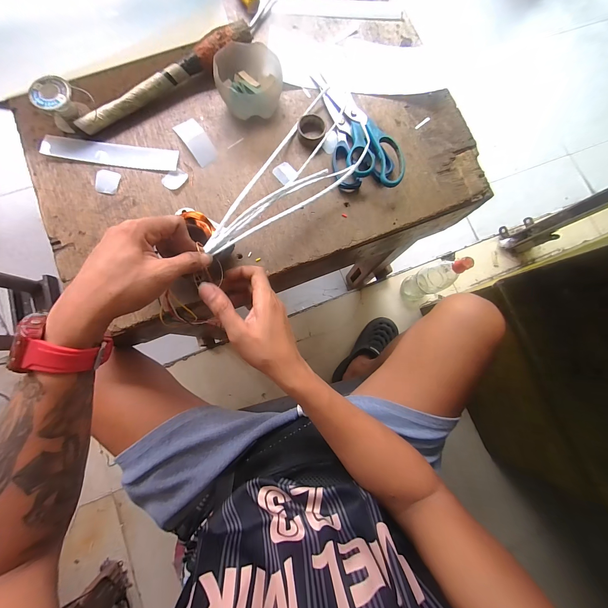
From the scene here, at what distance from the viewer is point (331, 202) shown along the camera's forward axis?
0.392 metres

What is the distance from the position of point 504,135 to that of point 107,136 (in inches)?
67.38

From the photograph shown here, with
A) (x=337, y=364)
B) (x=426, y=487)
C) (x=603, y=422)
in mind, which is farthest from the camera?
(x=337, y=364)

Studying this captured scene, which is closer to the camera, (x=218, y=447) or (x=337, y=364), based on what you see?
(x=218, y=447)

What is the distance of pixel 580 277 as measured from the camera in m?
0.408

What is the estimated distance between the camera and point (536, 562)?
772 millimetres

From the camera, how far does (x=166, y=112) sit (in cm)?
39.8

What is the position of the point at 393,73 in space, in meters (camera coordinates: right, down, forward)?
(0.148, -0.381, 0.436)

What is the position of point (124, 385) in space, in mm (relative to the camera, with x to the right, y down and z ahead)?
(-263, 120, 388)

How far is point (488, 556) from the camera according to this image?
0.787 ft

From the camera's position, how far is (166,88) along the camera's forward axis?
389 millimetres

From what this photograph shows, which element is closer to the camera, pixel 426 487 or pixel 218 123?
pixel 426 487

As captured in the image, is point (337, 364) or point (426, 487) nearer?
point (426, 487)

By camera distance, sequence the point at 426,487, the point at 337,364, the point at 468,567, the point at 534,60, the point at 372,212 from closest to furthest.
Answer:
the point at 468,567
the point at 426,487
the point at 372,212
the point at 337,364
the point at 534,60

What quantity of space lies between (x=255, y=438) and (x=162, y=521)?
0.167 metres

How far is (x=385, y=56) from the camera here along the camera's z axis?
44.0cm

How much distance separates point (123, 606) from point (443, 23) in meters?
2.700

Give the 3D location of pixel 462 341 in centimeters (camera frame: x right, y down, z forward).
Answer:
(22.4, 5.3, 37.2)

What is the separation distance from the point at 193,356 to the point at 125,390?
0.446 metres

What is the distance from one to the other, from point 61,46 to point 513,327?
0.878m

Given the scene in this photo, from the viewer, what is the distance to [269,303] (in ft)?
1.005

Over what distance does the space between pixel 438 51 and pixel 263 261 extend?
6.024ft

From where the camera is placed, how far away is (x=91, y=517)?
0.744 meters
